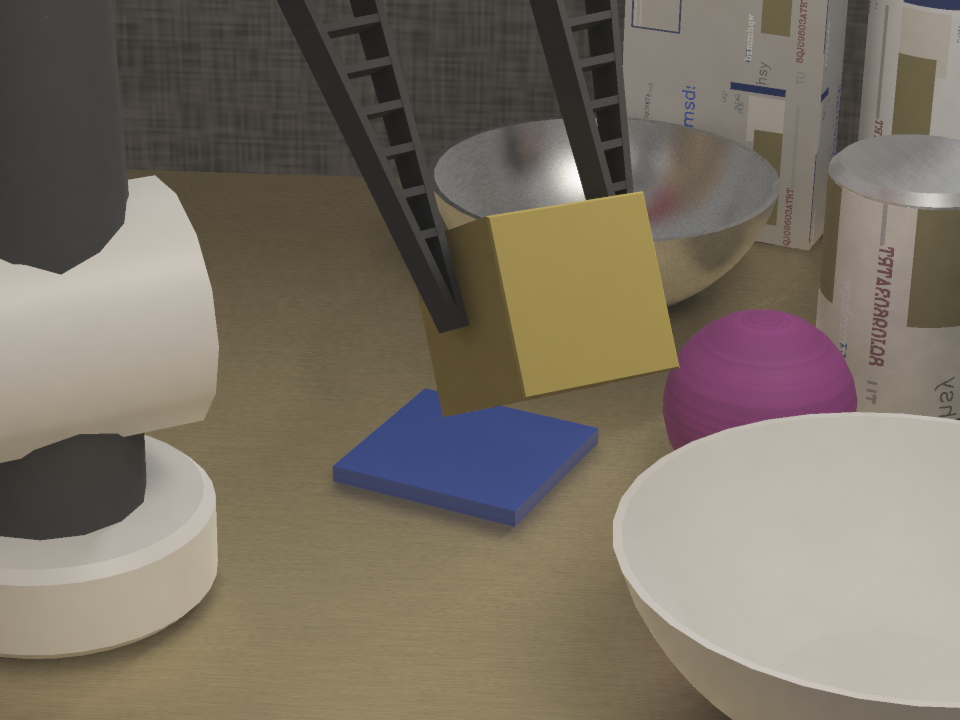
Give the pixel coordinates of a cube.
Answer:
(552, 304)

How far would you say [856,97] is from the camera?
1547 mm

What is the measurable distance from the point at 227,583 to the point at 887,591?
23.5cm

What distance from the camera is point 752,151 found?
3.801 ft

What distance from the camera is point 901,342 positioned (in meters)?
0.983

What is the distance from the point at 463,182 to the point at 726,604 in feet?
1.162

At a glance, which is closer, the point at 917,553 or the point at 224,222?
the point at 917,553

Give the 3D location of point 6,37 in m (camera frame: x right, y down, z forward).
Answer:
(-0.150, -0.102, 0.795)

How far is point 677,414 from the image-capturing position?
0.940 metres

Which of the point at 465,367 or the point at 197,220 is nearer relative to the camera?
the point at 465,367

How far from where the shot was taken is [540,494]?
96.1cm

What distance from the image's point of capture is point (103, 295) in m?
0.827

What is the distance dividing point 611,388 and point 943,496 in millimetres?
198

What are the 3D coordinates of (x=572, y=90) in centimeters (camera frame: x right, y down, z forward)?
(2.0, -5.7, 53.1)

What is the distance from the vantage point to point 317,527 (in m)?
0.941

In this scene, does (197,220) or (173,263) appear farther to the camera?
(197,220)

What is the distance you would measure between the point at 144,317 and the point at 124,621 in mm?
106

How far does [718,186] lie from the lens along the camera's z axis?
1172 millimetres
